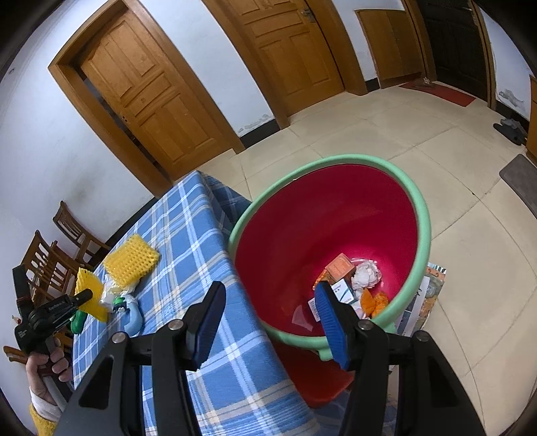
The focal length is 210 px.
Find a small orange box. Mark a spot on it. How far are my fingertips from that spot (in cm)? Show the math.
Where the fingertips would meet: at (270, 289), depth ≈ 12.9 cm
Small orange box: at (340, 268), depth ≈ 39.5 cm
Ahead = object depth − fingertip depth = 39.5 − 12.9 = 26.6 cm
Right of the fingertips ≈ 14.2 cm
Down from the fingertips ≈ 3.6 cm
Distance = √(ahead² + right² + down²) = √(26.6² + 14.2² + 3.6²) = 30.4 cm
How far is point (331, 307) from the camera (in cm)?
9.1
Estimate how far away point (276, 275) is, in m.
0.36
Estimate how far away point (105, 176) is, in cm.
145.5
